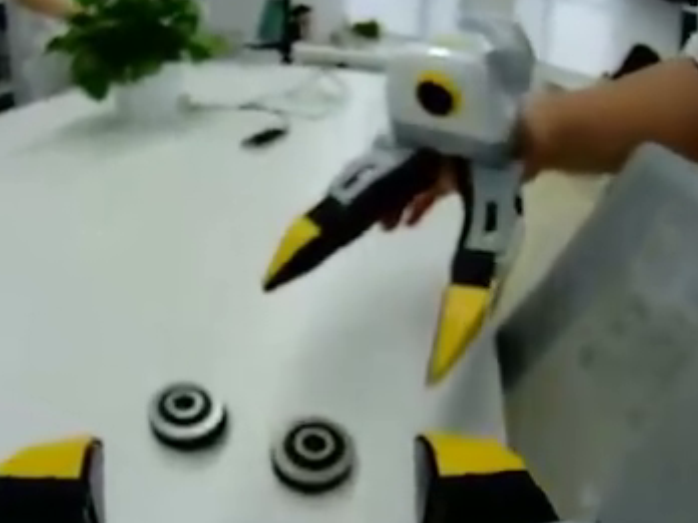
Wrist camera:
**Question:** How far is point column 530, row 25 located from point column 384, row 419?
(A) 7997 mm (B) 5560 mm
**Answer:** (B)

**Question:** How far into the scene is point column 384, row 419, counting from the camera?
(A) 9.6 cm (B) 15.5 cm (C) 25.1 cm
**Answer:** (C)

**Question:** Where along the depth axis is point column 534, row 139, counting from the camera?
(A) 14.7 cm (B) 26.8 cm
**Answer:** (B)

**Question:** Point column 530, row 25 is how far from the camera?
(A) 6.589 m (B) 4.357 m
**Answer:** (B)

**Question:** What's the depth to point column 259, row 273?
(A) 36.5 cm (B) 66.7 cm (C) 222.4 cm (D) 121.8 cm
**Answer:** (A)

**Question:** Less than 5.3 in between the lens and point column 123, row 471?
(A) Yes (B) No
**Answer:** (B)

